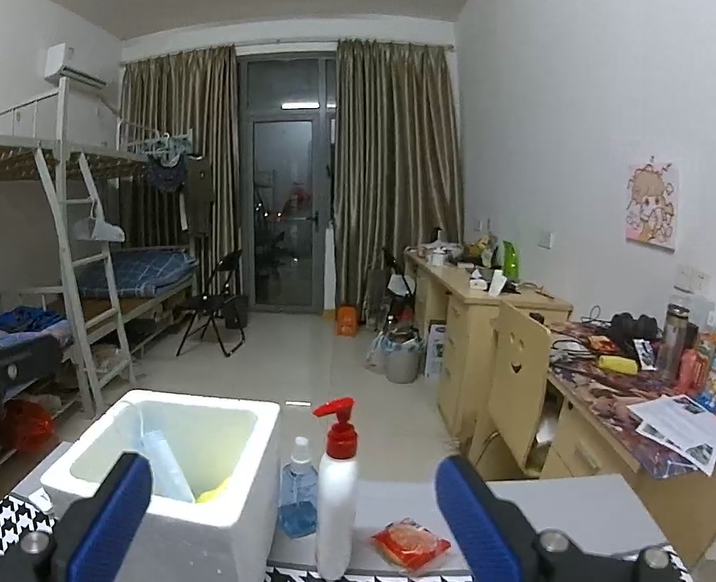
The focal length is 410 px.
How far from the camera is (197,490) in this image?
39.5 centimetres

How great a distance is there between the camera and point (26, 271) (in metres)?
2.302

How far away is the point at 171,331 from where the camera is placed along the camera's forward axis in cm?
334.5

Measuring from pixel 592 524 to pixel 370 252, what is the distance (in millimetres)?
3475

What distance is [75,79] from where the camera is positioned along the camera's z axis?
8.363ft

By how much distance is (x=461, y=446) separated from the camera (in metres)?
1.905

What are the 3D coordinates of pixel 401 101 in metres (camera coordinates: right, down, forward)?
(0.462, -1.812, 3.588)

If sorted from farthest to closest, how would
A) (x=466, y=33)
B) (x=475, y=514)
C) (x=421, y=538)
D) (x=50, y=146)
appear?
(x=466, y=33), (x=50, y=146), (x=421, y=538), (x=475, y=514)

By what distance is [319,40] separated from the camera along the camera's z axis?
3459mm

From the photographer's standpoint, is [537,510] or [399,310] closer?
[537,510]

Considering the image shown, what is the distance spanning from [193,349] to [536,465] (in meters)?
2.660

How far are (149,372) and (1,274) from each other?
134.7cm

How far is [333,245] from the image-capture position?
3.943m

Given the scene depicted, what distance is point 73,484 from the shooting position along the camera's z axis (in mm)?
229

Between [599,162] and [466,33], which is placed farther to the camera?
[466,33]

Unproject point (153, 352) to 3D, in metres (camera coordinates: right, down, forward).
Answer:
(-1.572, 0.450, 2.838)

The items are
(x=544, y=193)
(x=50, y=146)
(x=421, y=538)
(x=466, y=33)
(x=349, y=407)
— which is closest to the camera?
(x=349, y=407)

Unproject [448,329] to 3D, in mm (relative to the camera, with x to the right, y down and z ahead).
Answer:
(492, 195, 2153)

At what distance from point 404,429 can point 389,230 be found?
2193 mm

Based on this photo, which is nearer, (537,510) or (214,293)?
(537,510)

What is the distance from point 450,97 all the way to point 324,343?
265.2 centimetres

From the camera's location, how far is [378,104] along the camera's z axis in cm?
358.3

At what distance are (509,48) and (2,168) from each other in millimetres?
3301
